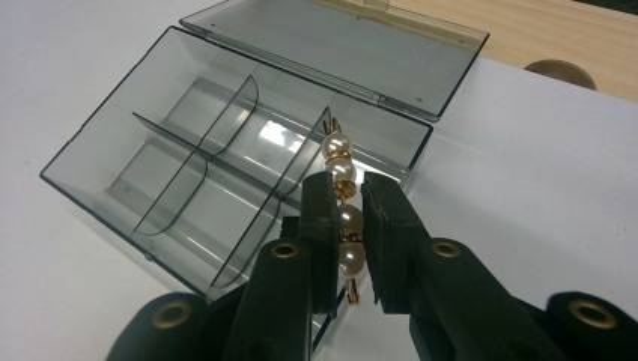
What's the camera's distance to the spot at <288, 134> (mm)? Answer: Depth: 216mm.
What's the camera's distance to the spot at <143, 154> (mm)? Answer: Depth: 231mm.
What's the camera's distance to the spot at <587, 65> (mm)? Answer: Depth: 220mm.
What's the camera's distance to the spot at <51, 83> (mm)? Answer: Depth: 287mm.
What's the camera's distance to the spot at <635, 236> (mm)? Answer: Depth: 162mm.
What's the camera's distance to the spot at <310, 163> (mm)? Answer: Depth: 202mm.
